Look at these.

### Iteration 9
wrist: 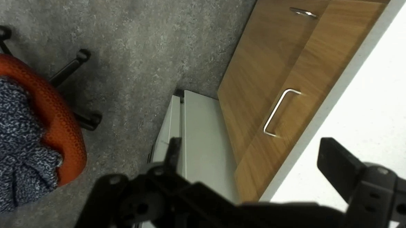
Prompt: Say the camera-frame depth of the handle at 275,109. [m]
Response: Around 0.503 metres

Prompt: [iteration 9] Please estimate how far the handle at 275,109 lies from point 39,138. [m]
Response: Around 0.721 metres


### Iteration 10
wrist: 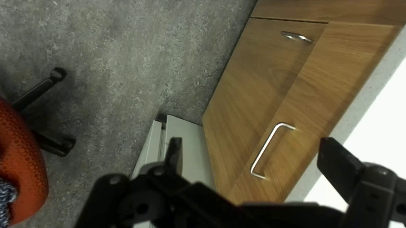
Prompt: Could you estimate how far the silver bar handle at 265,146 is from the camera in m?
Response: Around 0.419 metres


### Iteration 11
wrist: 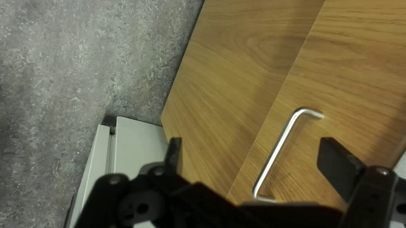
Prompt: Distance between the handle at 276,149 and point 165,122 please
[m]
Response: Around 0.596 metres

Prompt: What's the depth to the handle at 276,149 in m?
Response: Around 0.253 metres

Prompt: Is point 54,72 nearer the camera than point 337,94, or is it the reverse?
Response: Point 337,94

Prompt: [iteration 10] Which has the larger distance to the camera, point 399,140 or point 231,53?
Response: Point 231,53

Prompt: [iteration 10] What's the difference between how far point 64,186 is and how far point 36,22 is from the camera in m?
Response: Around 0.303 metres

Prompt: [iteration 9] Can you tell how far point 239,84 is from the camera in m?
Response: Around 0.887 metres

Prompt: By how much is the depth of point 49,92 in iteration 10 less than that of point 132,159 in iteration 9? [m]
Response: 0.357 metres

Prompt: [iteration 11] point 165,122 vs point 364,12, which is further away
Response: Point 165,122

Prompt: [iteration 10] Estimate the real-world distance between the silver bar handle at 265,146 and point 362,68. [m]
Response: Around 0.177 metres

